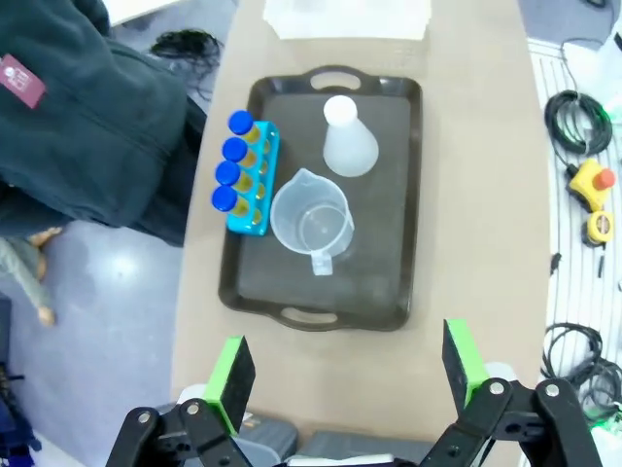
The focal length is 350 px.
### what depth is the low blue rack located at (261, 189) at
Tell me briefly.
Somewhere near 0.523 m.

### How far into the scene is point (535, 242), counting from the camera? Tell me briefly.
It's roughly 0.468 m from the lens.

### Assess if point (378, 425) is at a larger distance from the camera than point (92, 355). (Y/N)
N.

